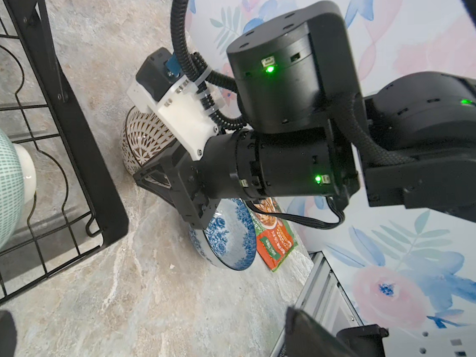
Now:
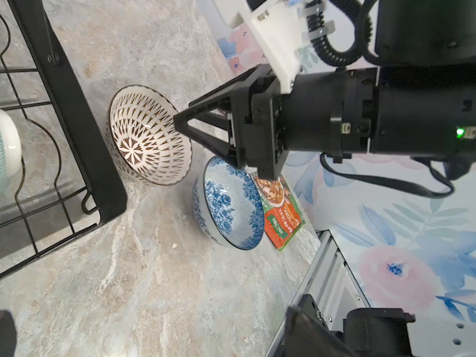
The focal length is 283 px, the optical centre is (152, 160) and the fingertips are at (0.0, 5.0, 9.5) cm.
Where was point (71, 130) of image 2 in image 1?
[78, 160]
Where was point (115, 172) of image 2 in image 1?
[117, 197]
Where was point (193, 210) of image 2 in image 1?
[189, 232]
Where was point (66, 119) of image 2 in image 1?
[73, 150]
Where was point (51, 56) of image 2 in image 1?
[61, 95]
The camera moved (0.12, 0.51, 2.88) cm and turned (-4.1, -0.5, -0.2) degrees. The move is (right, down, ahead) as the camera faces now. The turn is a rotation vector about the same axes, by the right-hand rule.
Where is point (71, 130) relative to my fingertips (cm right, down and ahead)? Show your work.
Match in image 1: (78, 160)
Lens distortion: small
Corrected for the turn = (78, 160) rotated by (4.1, 0.5, 0.2) degrees = (80, 139)
Shift in x = 80 - 71 = 9 px, too small to triangulate
Depth ≈ 28.2 cm
Right of the camera ≈ -8.0 cm
Down from the camera ≈ -2.8 cm
Offset = (right, down, depth) - fingertips = (-8.0, -2.8, 28.2) - (0.0, 5.0, 9.5) = (-8.0, -7.8, 18.7) cm
If I closed now, would that point be between the fingertips? no
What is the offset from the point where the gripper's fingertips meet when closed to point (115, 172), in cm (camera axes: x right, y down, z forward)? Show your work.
Match in image 1: (117, 197)
Lens distortion: small
Corrected for the turn = (117, 197) rotated by (4.1, 0.5, 0.2) degrees = (120, 176)
Shift in x = 120 - 115 = 5 px, too small to triangulate
Depth ≈ 25.1 cm
Right of the camera = (x - centre x) * depth / focal length = (115 - 152) * 25.1 / 283 = -3.3 cm
Down from the camera = (y - centre y) * depth / focal length = (172 - 160) * 25.1 / 283 = 1.1 cm
Offset = (right, down, depth) - fingertips = (-3.3, 1.1, 25.1) - (0.0, 5.0, 9.5) = (-3.3, -3.9, 15.6) cm
If I closed now, would that point be between the fingertips? no
